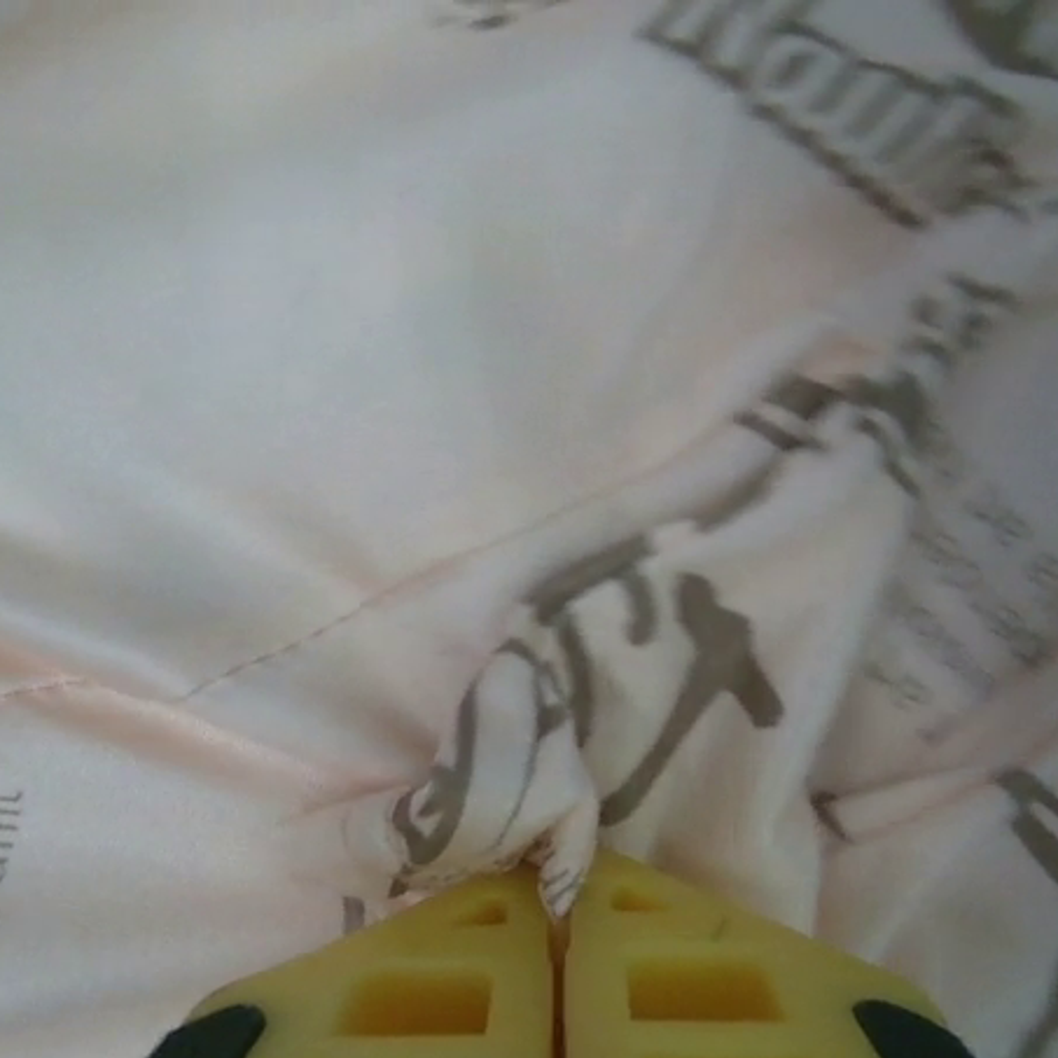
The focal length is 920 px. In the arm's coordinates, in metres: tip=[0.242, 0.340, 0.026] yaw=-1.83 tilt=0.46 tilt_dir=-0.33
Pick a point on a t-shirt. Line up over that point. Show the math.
T-shirt: at (571, 701)
Spot straight below the gripper: (558, 894)
Offset right in the image ≈ 0.002 m
Offset up in the image ≈ 0.021 m
Image right, in the arm's axes = (cos(yaw), sin(yaw)) = (cos(-1.83), sin(-1.83)) = (-0.256, -0.967)
Image up, in the arm's axes = (-sin(yaw), cos(yaw)) = (0.967, -0.256)
Move = offset right × image right + offset up × image up = 0.002 × (-0.256, -0.967) + 0.021 × (0.967, -0.256) = (0.020, -0.007) m
Goal = tip + move = (0.242, 0.340) + (0.020, -0.007) = (0.262, 0.333) m
Distance to move = √(0.020² + (-0.007)²) = 0.021 m
Already lined up (within 0.02 m)? 0.021 ≥ 0.02, so no
